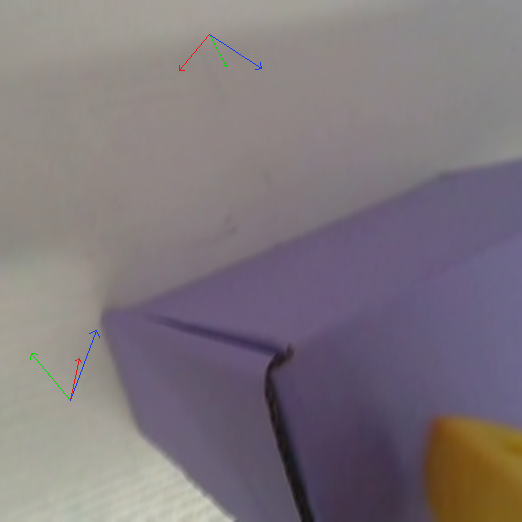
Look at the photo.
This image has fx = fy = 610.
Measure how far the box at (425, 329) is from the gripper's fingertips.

4.5cm

